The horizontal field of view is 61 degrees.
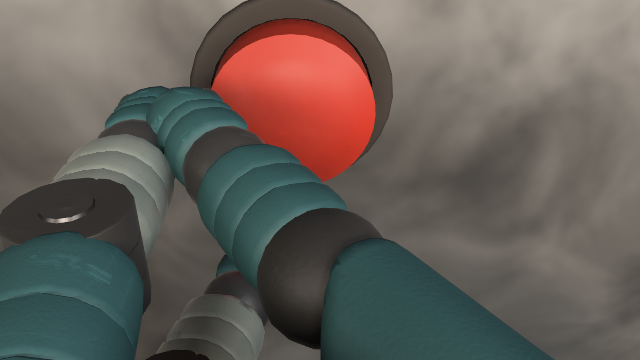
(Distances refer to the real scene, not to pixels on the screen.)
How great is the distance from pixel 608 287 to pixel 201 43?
0.198 meters

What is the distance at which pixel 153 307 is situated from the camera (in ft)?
0.769

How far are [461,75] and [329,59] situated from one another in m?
0.052

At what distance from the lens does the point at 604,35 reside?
0.180 metres

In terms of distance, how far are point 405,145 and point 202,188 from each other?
123 mm

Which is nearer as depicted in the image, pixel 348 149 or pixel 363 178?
pixel 348 149

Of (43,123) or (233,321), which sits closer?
(233,321)

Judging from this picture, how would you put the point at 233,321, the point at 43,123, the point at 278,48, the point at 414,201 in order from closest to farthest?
1. the point at 233,321
2. the point at 278,48
3. the point at 43,123
4. the point at 414,201

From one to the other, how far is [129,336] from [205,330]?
0.137 feet

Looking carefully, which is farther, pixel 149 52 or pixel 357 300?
pixel 149 52

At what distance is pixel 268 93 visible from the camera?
16.0 cm

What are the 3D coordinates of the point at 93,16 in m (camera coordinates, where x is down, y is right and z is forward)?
(-0.051, -0.070, 0.170)

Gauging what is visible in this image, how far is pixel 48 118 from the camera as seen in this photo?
0.187 m

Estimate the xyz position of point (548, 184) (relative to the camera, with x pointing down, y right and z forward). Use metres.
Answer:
(0.002, 0.088, 0.210)

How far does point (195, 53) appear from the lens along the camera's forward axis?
0.581 ft

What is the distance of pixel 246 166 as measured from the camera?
0.274 feet

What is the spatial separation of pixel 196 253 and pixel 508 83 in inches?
5.28

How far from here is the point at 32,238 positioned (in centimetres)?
6.9

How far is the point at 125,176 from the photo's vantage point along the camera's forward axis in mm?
86

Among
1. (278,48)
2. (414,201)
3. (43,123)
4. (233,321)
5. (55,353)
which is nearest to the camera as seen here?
(55,353)

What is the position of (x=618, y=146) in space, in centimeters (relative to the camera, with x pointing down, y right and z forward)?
(-1.2, 11.0, 20.2)

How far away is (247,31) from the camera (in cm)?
17.2

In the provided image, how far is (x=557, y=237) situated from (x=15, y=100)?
0.209 meters
